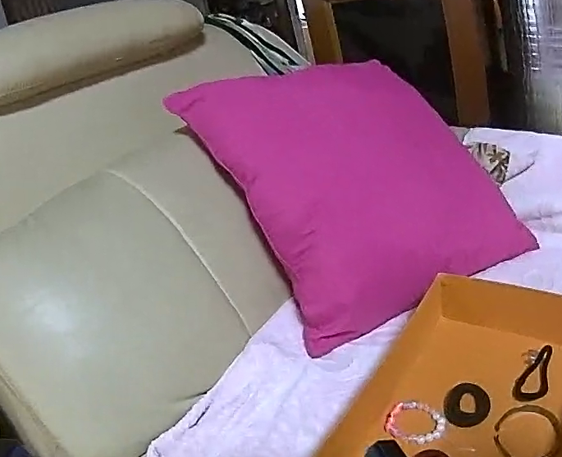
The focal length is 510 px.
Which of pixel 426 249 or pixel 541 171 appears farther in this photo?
pixel 541 171

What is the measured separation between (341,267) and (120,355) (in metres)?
0.25

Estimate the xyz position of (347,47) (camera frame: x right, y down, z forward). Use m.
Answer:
(0.172, -0.441, 1.165)

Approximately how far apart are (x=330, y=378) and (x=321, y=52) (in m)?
0.91

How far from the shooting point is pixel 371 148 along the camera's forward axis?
61.7cm

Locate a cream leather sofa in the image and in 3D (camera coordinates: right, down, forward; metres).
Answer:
[62, 275], at (-0.225, 0.045, 0.486)

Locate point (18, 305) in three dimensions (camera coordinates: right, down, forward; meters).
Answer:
(-0.267, 0.074, 0.460)

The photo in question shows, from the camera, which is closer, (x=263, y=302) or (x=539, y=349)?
(x=539, y=349)

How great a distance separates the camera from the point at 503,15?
1.10 metres

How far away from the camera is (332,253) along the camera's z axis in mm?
545

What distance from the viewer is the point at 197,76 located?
82.9 centimetres

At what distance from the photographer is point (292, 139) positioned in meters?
0.59

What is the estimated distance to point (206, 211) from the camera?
598mm

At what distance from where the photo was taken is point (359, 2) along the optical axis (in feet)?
3.56

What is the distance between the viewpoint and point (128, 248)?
1.733 ft

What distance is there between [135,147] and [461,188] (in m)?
0.44

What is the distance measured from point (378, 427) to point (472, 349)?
0.447 feet
